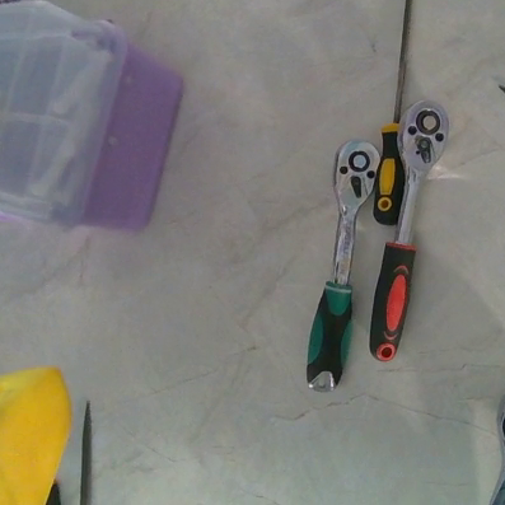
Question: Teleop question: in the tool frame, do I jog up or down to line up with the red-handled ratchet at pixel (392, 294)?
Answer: down

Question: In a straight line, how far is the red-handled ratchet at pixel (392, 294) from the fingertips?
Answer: 19.3 centimeters

